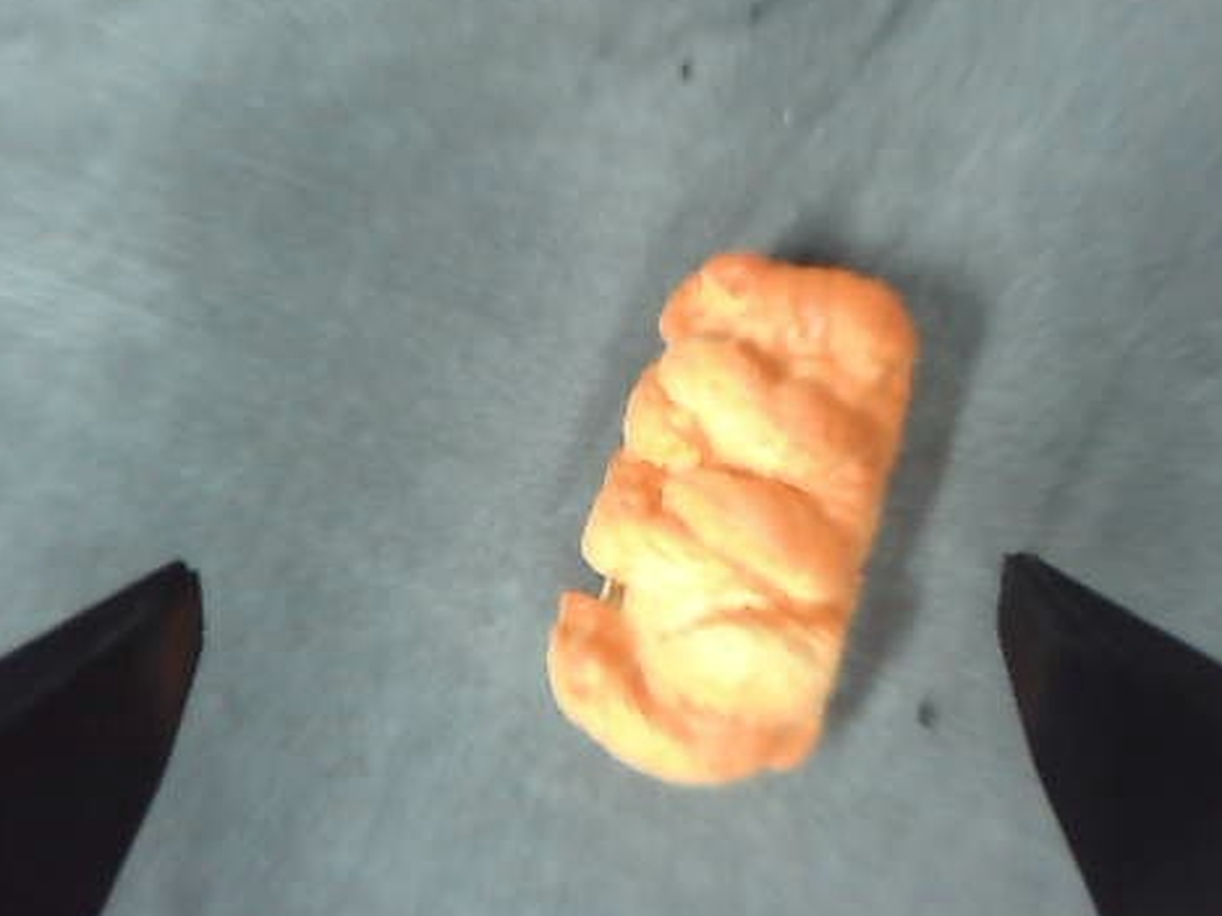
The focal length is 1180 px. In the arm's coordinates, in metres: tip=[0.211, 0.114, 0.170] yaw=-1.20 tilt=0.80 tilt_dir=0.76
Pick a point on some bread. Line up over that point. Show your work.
Bread: at (749, 514)
Where the gripper would land: (820, 670)
Gap right in the picture ≈ -0.011 m
Gap up in the picture ≈ 0.028 m
Picture right, in the arm's axes = (cos(yaw), sin(yaw)) = (cos(-1.20), sin(-1.20)) = (0.362, -0.932)
Picture up, in the arm's axes = (-sin(yaw), cos(yaw)) = (0.932, 0.362)
Move = gap right · picture right + gap up · picture up = -0.011 · (0.362, -0.932) + 0.028 · (0.932, 0.362) = (0.022, 0.020) m
Goal = tip + move = (0.211, 0.114) + (0.022, 0.020) = (0.233, 0.134) m
Distance to move = √(0.022² + 0.020²) = 0.030 m
Lined up before moving (within 0.02 m)? 0.030 ≥ 0.02, so no
